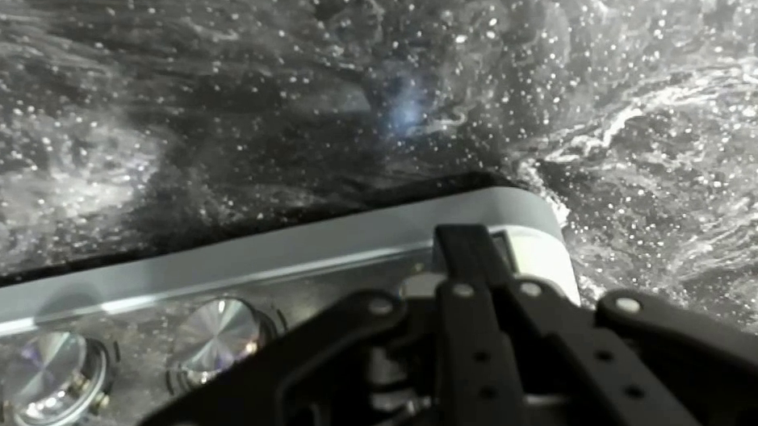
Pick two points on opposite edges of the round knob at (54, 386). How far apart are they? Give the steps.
Physical span ≈ 2.9 cm
Edges: (2, 386), (104, 386)
Span in the image = 104 - 2 = 102 px
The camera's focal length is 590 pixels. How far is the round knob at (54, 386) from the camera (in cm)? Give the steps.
Distance from the camera = focal length × physical span / span in the image = 590 × 2.9 / 102 = 16.8 cm
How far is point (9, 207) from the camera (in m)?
0.196
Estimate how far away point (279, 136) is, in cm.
18.0
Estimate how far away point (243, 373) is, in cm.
9.9
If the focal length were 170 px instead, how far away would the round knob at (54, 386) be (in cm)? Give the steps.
Distance from the camera = focal length × physical span / span in the image = 170 × 2.9 / 102 = 4.8 cm
